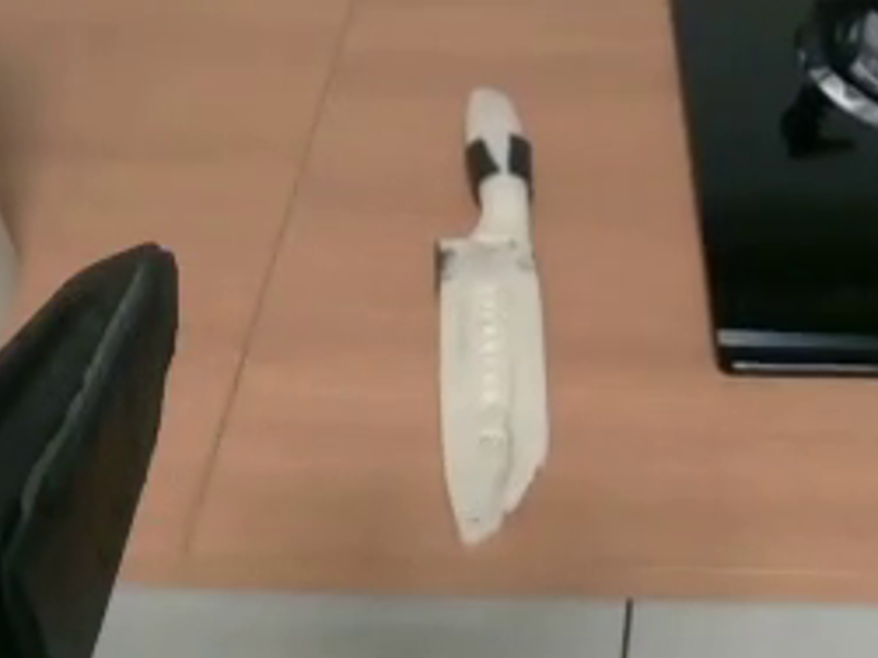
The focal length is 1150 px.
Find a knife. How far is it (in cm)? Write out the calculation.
Location: (484, 264)
Opposite edges: (442, 317), (540, 315)
Span in the image = sqrt((540 - 442)**2 + (317 - 315)**2) = 98 px
True span ~ 4.0 cm
Distance from the camera = focal length * true span / span in the image = 1150 * 4.0 / 98 = 46.9 cm
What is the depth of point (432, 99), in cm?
60.7
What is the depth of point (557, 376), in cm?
45.7
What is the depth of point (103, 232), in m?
0.52
